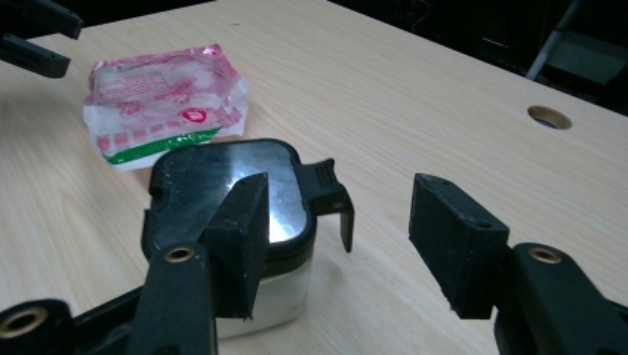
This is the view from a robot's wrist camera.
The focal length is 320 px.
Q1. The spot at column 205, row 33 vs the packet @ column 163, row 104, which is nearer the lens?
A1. The packet @ column 163, row 104 is nearer the lens.

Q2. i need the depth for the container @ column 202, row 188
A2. It's roughly 15.6cm from the lens.

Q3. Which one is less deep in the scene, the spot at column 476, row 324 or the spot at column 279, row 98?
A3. The spot at column 476, row 324, it seems.

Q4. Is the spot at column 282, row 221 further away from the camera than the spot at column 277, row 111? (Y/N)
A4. N

